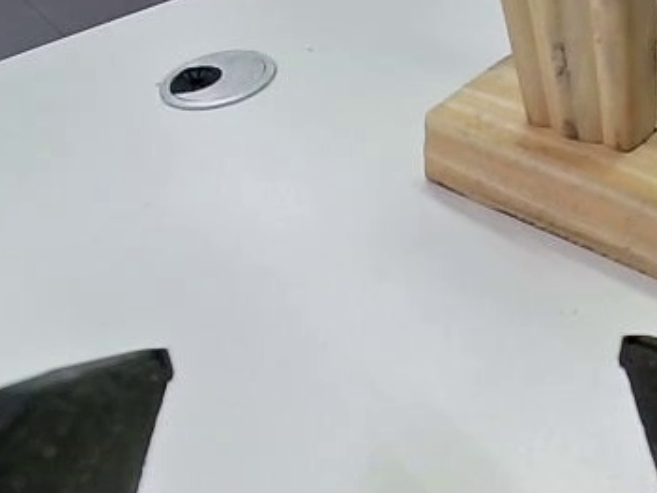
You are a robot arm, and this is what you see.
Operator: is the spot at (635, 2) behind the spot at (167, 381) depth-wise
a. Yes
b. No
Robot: a
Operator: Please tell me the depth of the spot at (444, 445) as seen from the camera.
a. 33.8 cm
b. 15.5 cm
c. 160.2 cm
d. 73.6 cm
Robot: b
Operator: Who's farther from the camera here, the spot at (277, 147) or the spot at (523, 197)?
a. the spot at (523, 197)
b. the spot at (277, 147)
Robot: b
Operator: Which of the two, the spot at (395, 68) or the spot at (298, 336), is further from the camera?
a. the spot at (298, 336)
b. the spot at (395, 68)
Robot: b
